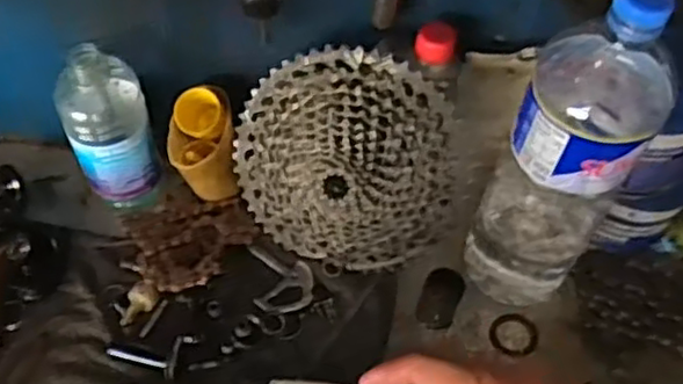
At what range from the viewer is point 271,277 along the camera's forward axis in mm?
682

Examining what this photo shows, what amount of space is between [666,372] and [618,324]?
0.055 m

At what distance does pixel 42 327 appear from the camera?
2.120 feet

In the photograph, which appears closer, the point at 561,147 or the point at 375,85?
the point at 561,147

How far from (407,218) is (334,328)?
0.117 meters

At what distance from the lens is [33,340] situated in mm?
637

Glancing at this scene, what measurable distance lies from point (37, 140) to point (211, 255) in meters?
0.227

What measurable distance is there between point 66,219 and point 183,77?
183 mm

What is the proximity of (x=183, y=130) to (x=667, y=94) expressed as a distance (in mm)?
379

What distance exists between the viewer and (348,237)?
0.665 m

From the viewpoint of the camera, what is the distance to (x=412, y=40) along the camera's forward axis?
62.9cm

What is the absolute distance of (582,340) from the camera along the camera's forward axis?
0.661 meters

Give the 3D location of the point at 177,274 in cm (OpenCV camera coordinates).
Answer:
(-14.1, 7.1, 64.5)

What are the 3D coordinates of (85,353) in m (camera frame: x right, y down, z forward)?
(-0.221, 0.138, 0.633)

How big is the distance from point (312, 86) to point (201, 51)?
109 millimetres

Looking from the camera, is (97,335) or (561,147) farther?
(97,335)

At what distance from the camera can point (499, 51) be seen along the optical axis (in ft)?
2.199

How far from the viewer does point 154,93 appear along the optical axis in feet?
2.219

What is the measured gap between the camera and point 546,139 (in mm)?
512

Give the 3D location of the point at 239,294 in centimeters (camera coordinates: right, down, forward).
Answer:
(-9.1, 9.0, 66.4)
